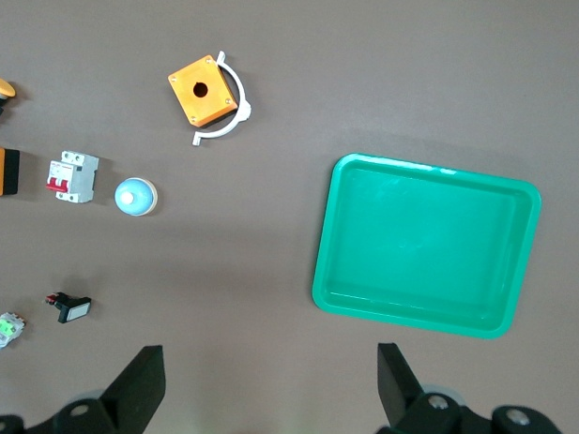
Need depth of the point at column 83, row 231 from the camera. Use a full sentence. Measured from the camera, the point at column 83, row 231 is 63.0 centimetres away.
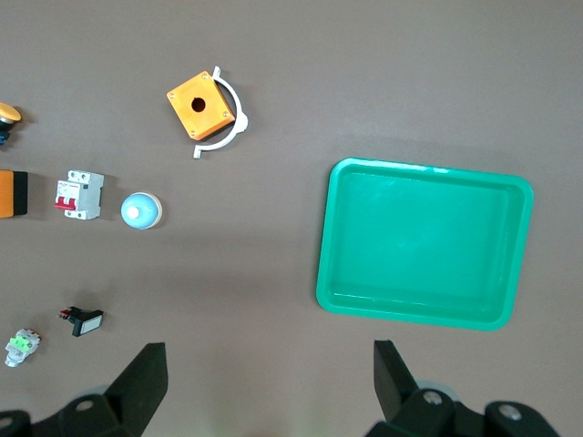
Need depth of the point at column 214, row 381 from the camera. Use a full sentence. Measured from the camera, the point at column 214, row 381 is 65.1 centimetres away.
